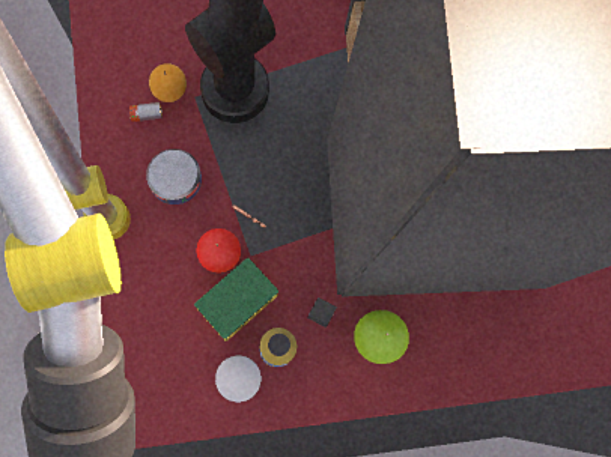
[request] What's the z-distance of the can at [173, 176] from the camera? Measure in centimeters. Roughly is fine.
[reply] 96cm
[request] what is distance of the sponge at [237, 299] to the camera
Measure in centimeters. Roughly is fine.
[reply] 91cm
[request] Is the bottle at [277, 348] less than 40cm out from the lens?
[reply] nope
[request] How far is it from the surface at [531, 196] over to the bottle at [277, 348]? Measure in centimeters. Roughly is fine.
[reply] 43cm
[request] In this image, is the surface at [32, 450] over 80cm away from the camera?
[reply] nope
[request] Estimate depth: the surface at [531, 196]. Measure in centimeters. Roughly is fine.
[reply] 48cm
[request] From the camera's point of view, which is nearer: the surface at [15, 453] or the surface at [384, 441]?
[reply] the surface at [15, 453]
